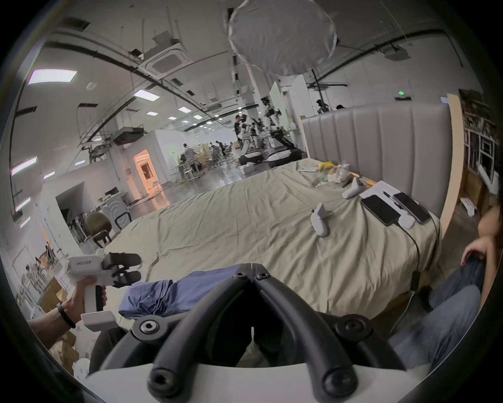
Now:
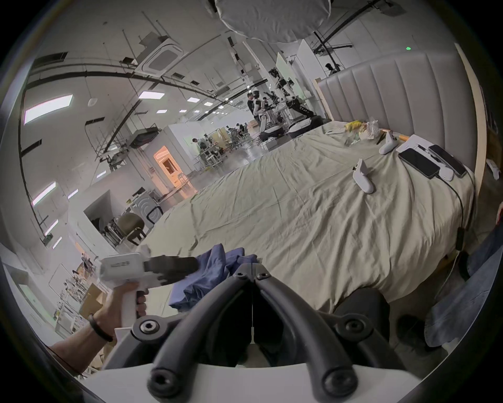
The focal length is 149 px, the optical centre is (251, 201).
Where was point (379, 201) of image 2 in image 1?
[330, 245]
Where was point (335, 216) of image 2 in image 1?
[285, 255]
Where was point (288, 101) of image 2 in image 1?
[272, 131]
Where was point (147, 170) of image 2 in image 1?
[124, 170]
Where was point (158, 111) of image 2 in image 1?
[148, 113]
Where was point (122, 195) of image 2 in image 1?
[95, 192]
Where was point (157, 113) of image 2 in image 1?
[147, 114]
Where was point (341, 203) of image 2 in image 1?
[294, 243]
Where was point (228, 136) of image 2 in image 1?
[209, 153]
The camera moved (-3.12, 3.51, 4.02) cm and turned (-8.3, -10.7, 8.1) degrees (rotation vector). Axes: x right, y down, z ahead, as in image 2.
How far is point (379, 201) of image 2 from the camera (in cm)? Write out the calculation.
Match in image 1: (330, 245)
Lens distortion: too large to triangulate
Estimated depth ≈ 28.1 cm
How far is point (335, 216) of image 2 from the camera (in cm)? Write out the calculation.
Match in image 1: (285, 255)
Lens distortion: too large to triangulate
Estimated depth ≈ 33.7 cm
